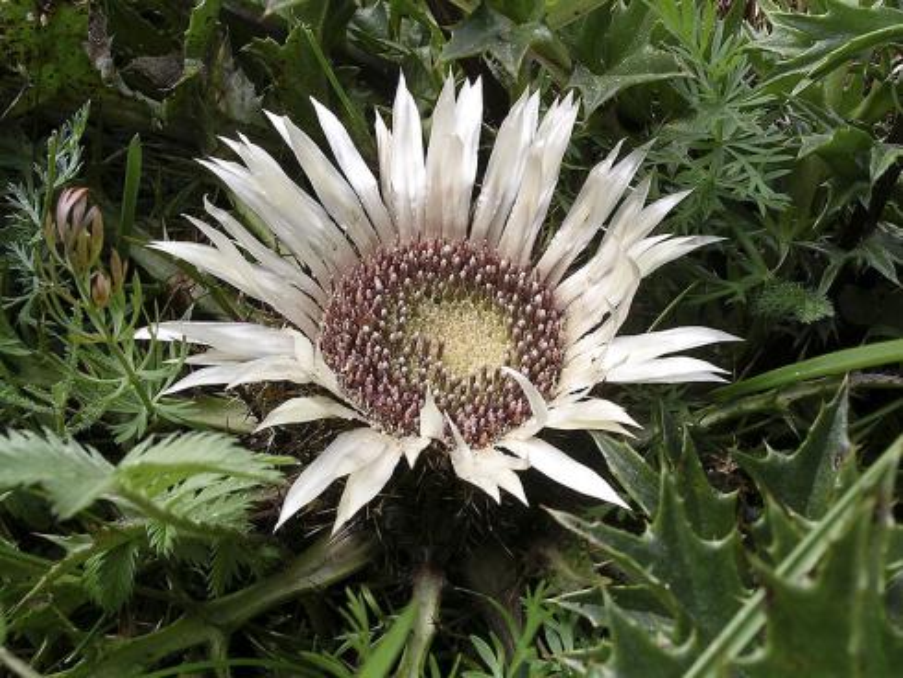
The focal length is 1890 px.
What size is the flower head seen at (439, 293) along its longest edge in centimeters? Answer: 10.6
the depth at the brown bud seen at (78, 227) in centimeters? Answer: 29.2
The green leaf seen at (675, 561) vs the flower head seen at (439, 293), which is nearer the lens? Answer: green leaf
